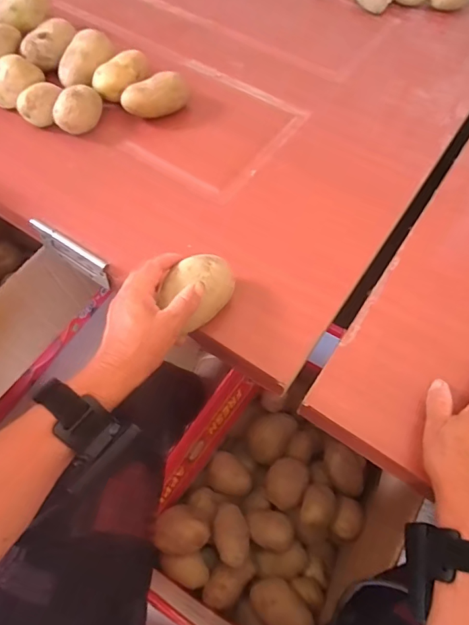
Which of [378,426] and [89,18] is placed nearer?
[378,426]

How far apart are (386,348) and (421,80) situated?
16.47 inches

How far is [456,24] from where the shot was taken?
0.693 metres

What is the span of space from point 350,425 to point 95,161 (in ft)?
1.357

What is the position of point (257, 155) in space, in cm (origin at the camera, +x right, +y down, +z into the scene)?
(2.8, -19.3, 55.2)

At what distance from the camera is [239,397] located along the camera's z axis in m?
0.639

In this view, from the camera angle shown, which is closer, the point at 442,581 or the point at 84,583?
the point at 442,581

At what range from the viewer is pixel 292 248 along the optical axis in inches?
19.31

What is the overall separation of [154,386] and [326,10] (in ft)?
2.145

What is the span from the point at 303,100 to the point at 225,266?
324 millimetres

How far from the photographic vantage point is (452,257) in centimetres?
51.3

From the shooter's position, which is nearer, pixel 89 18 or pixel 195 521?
pixel 195 521

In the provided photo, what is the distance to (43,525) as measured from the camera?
366 millimetres

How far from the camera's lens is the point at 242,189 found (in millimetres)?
529

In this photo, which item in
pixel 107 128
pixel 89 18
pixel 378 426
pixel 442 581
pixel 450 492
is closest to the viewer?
pixel 442 581

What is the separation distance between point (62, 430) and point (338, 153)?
43.9 centimetres

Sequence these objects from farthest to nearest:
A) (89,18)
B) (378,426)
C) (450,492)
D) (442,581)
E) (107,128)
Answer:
(89,18) > (107,128) > (378,426) > (450,492) > (442,581)

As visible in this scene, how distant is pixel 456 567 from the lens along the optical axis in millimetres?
310

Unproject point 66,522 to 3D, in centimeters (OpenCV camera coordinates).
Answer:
(-13.5, 17.0, 36.6)

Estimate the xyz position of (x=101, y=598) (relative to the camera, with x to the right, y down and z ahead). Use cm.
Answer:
(-10.9, 23.5, 37.2)

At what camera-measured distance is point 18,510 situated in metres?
0.300

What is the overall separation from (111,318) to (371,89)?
49.1cm

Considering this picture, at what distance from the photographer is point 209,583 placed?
0.577m
